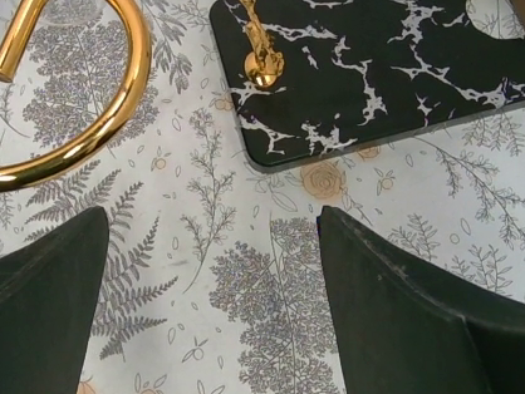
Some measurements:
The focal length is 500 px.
The floral cloth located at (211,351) sideways from the fingers: how far? Reply in plain English.
For the fingers to line up with the floral cloth, the hand should shift 0.002 m left.

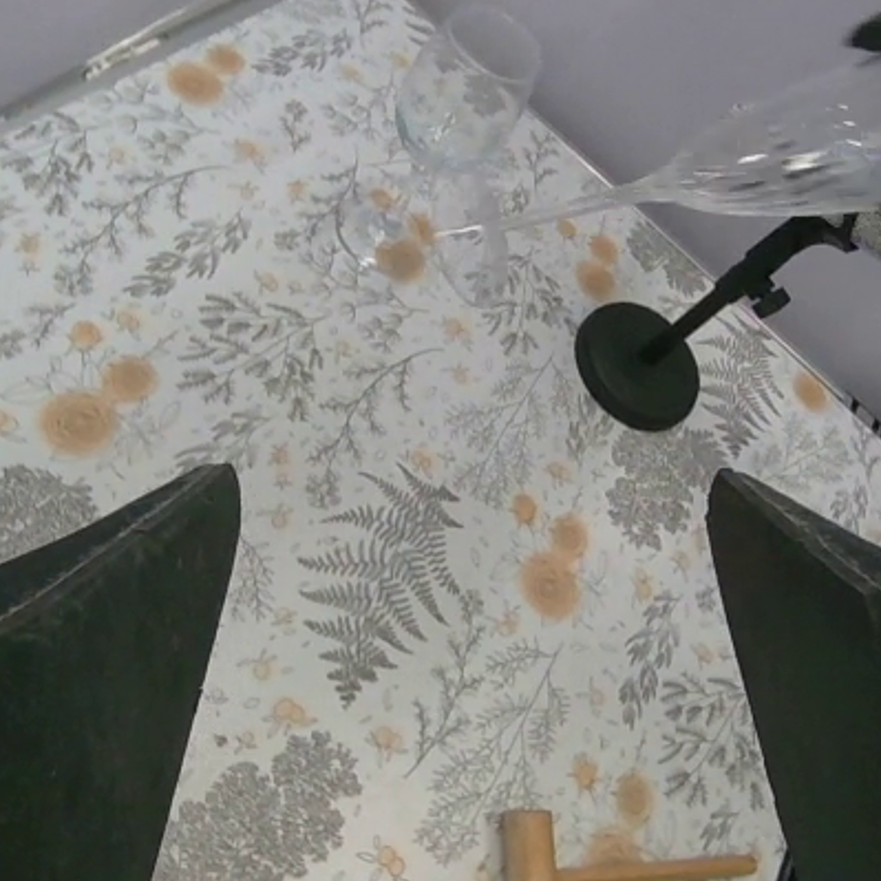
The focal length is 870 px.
The floral cloth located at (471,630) sideways from the fingers: how far? Reply in plain English.
For the fingers to line up with the floral cloth, the hand should shift 0.006 m left.

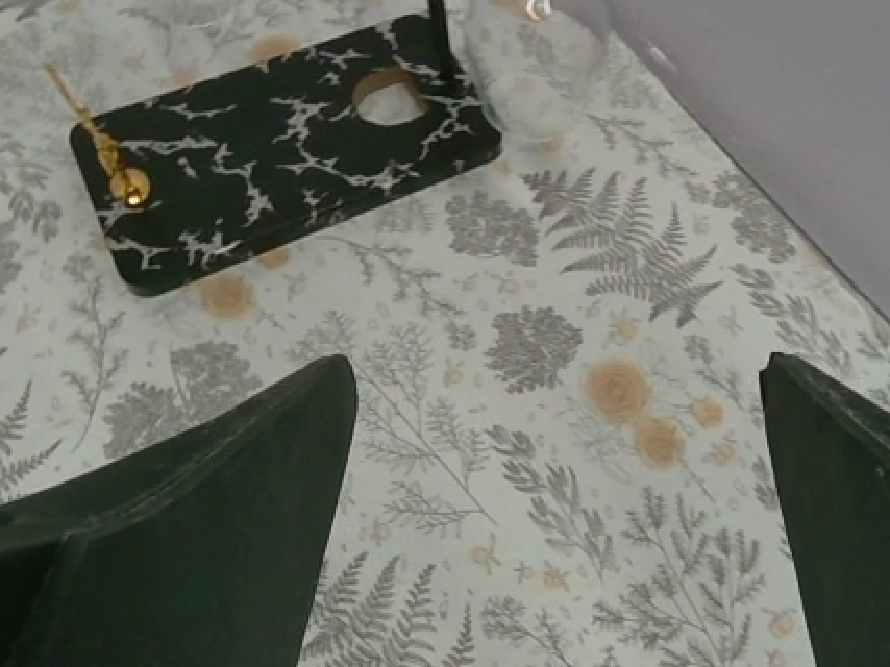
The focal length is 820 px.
The floral cloth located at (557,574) sideways from the fingers: how far? Reply in plain English.
For the fingers to line up with the floral cloth, the hand should shift 0.004 m left.

